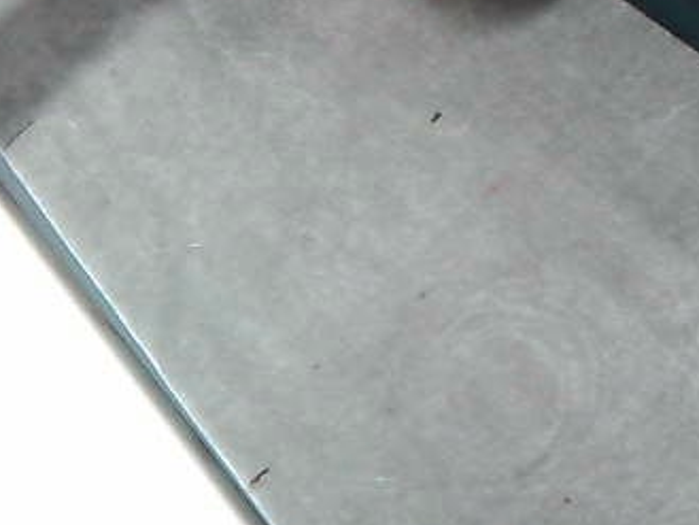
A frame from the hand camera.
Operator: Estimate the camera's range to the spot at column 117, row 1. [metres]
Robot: 0.498
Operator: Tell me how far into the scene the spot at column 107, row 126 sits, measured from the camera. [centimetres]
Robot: 46.7
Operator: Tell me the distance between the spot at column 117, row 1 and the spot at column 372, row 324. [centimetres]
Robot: 23.1
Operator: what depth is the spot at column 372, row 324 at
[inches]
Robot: 14.4
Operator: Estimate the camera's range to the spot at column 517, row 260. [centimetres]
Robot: 35.2
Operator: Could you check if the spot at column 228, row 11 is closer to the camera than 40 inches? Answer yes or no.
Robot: yes
